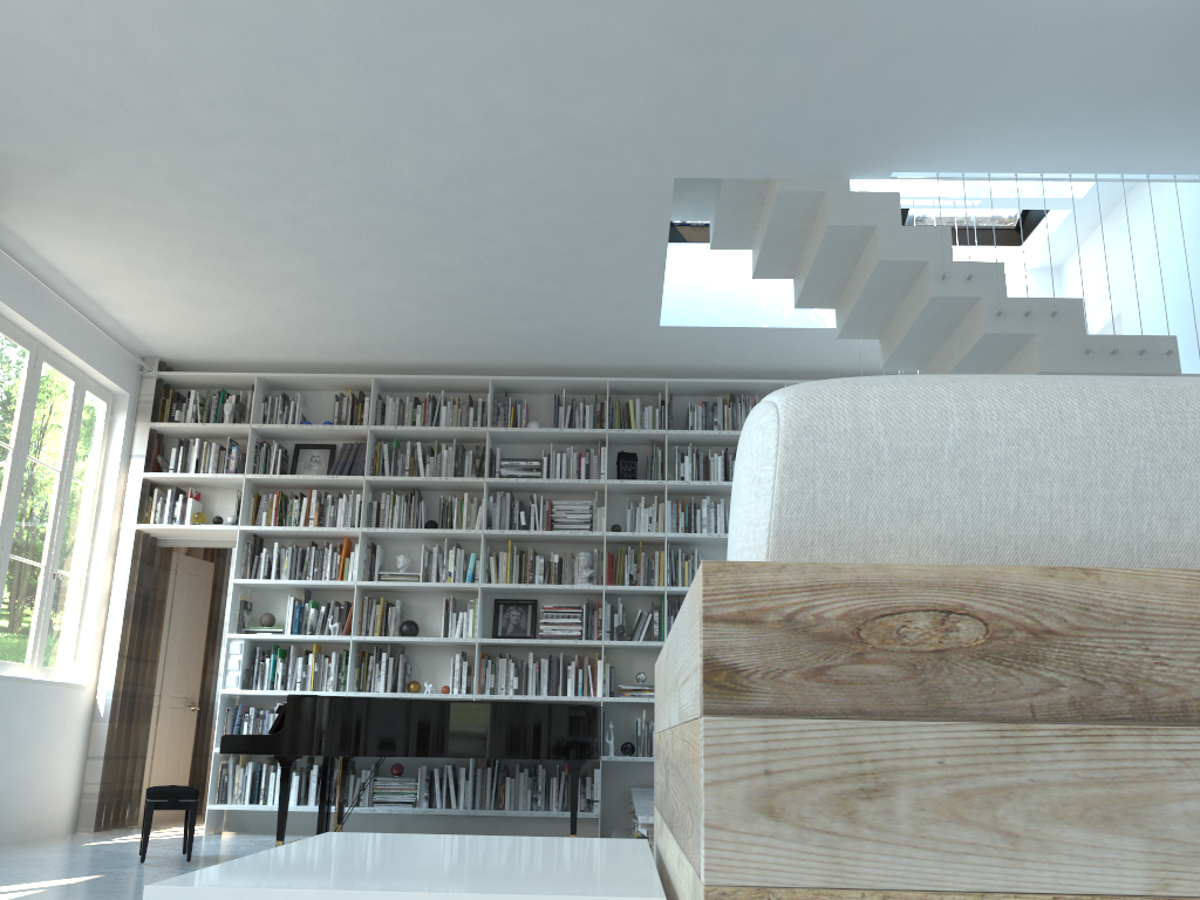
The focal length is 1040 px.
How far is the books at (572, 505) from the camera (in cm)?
735.5
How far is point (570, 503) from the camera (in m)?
7.359
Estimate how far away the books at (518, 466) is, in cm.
744.5
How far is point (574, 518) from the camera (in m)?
7.331
